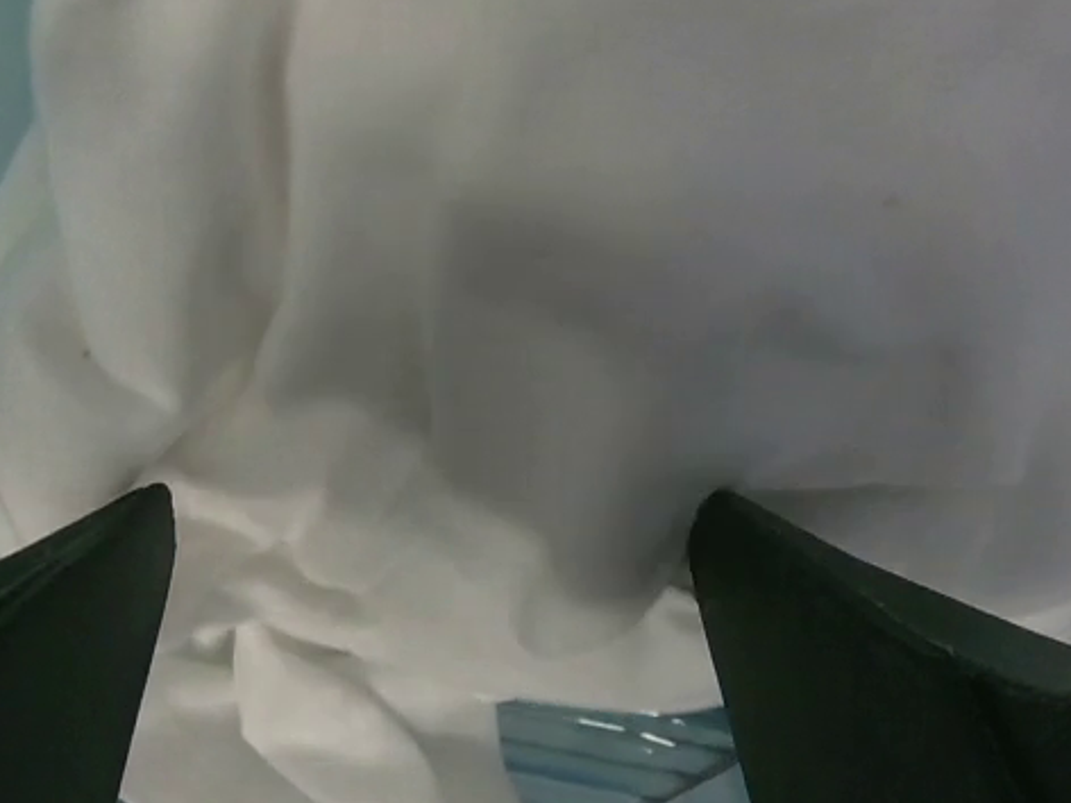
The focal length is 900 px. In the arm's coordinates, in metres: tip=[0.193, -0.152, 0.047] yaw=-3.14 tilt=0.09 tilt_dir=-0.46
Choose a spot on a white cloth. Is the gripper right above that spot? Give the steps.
White cloth: at (486, 198)
Going straight down, the gripper lands at: (427, 502)
Gap right in the image: about 0.006 m
Gap up in the image: about 0.053 m
Image right, in the arm's axes = (cos(yaw), sin(yaw)) = (cos(-3.14), sin(-3.14)) = (-1.000, -0.002)
Image up, in the arm's axes = (-sin(yaw), cos(yaw)) = (0.002, -1.000)
Move = gap right * image right + gap up * image up = 0.006 * (-1.000, -0.002) + 0.053 * (0.002, -1.000) = (-0.006, -0.053) m
Target = tip + move = (0.193, -0.152) + (-0.006, -0.053) = (0.187, -0.205) m
Length of the move = sqrt((-0.006)^2 + (-0.053)^2) = 0.053 m
Lined up (within 0.02 m)? 0.053 >= 0.02, so no
